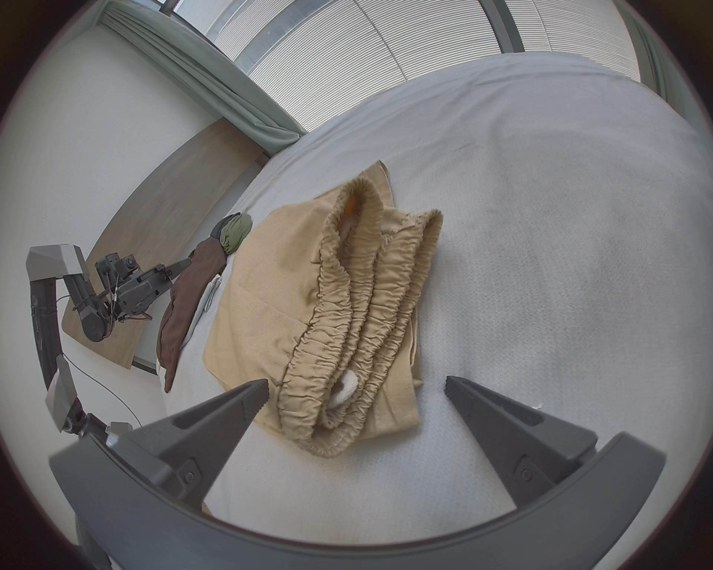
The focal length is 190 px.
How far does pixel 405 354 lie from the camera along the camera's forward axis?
0.095 metres

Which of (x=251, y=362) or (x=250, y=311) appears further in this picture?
(x=250, y=311)

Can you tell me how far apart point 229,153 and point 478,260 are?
1.437 metres

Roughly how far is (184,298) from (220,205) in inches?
30.57

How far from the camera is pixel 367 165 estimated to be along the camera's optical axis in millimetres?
243

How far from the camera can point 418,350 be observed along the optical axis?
0.097m

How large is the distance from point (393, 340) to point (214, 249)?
1.793 ft

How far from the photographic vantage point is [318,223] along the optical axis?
16.8 cm

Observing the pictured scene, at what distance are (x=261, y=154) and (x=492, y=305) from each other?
1553mm

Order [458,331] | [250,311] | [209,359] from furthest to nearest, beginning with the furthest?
[209,359] > [250,311] > [458,331]

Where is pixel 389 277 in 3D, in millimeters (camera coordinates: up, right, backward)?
(5, 18, -103)

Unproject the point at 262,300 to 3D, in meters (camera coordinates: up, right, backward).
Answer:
(-0.011, -0.070, -0.137)

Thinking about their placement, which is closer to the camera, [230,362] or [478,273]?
[478,273]

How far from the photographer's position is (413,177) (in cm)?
17.3

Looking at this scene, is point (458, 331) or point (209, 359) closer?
point (458, 331)

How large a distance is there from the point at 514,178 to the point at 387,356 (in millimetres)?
157

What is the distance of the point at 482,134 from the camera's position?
5.91 inches

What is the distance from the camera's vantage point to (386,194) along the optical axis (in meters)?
0.175

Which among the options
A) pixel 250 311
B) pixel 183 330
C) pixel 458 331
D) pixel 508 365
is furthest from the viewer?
pixel 183 330

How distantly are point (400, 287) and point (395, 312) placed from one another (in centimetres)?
1.4

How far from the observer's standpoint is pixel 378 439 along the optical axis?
84 mm

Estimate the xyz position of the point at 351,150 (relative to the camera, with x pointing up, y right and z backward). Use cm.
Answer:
(25.5, -0.8, -31.9)

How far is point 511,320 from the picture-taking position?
7.7 centimetres
